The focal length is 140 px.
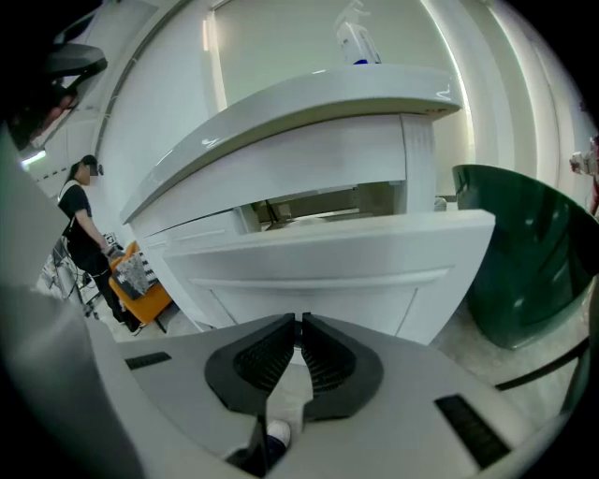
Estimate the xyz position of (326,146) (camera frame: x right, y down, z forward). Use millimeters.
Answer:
(36, -135, 166)

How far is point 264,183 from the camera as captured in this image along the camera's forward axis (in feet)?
0.704

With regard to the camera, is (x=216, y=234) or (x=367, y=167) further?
(x=216, y=234)

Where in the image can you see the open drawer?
(318,252)

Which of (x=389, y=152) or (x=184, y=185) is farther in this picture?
(x=184, y=185)

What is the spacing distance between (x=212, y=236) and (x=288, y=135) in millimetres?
263

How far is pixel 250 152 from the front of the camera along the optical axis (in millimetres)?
192

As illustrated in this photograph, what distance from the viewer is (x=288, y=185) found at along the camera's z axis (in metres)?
0.208

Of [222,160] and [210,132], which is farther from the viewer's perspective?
[222,160]

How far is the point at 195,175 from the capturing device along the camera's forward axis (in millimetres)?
229

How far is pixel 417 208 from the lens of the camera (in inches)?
6.68

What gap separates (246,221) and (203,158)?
143 millimetres

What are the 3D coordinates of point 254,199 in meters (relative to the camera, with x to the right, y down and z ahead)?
(-0.080, -0.079, 0.233)

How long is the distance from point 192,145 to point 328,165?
0.219 metres

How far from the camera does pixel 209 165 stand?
215 millimetres

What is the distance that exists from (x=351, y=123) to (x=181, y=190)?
0.357 meters

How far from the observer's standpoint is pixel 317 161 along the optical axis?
0.180 metres

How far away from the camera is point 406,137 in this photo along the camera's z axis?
5.14 inches
